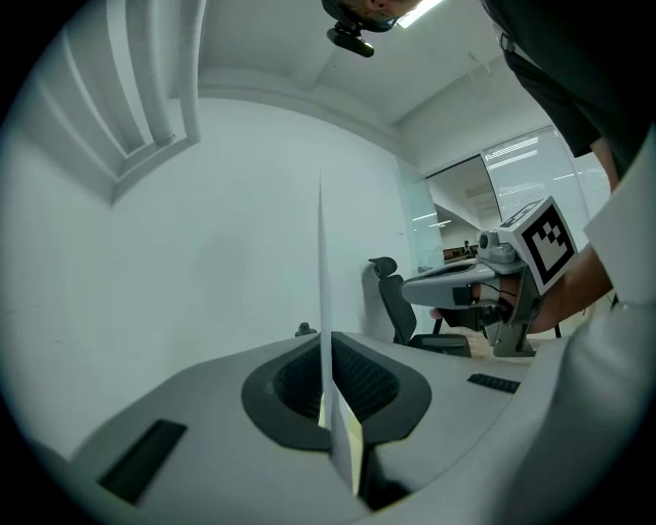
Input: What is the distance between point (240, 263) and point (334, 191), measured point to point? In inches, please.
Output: About 34.9 in.
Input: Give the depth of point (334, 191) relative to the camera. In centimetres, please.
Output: It's roughly 119.2 cm from the lens.
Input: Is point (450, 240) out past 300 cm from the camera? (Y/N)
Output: Y.
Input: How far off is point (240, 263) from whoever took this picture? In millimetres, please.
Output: It's about 809 mm away.
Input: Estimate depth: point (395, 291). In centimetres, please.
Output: Estimated at 114.2 cm.
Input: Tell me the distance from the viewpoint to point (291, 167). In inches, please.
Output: I'd say 40.1 in.
